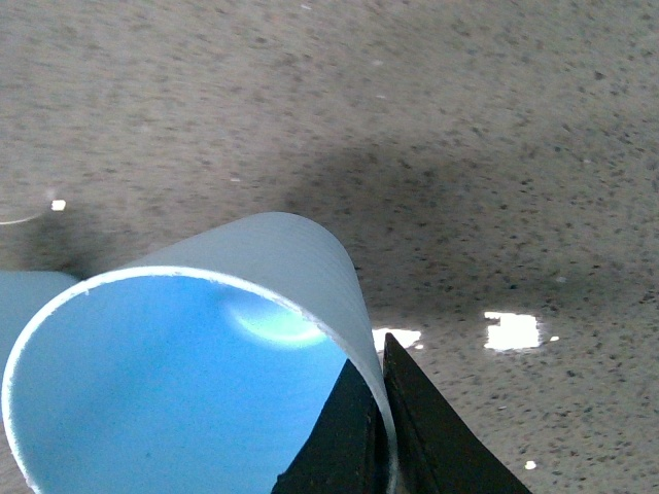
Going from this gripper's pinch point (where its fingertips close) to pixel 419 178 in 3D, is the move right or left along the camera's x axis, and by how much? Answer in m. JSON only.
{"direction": "right", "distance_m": 0.029}

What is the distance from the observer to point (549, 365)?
16.4 centimetres

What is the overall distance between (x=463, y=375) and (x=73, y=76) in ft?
0.76

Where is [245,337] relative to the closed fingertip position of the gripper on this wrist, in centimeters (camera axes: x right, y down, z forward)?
(-4.1, 1.1, 6.3)

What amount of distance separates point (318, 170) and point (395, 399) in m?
0.12

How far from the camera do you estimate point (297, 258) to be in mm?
93

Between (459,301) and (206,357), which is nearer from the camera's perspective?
(206,357)

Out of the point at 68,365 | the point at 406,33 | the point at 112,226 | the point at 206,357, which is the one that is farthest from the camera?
the point at 112,226

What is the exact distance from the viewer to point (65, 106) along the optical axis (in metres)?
0.20

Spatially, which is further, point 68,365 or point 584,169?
point 584,169

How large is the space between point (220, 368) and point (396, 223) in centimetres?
9.0

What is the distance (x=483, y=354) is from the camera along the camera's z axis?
169 millimetres

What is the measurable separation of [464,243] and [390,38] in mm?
89

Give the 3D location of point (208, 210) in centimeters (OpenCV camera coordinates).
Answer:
(-5.7, -1.9, 19.2)

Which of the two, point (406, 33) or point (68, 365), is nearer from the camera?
point (68, 365)

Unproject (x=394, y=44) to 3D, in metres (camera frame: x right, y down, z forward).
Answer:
(0.027, -0.085, 0.167)

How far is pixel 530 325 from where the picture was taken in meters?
0.17

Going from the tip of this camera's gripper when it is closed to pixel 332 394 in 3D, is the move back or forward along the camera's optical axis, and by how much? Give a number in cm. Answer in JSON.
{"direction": "back", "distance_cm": 2.4}

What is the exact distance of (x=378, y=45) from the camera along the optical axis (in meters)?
0.17

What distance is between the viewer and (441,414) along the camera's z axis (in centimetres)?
7.1

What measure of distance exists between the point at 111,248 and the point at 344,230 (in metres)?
0.12

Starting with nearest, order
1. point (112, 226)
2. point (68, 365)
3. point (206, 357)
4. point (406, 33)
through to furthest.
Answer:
1. point (68, 365)
2. point (206, 357)
3. point (406, 33)
4. point (112, 226)

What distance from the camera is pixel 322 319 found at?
0.07 m

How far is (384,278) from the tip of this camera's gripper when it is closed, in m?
0.08

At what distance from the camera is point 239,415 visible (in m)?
0.13

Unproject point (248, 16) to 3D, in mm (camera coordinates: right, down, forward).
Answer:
(-36, -104, 179)

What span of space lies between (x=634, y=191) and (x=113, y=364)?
184 millimetres
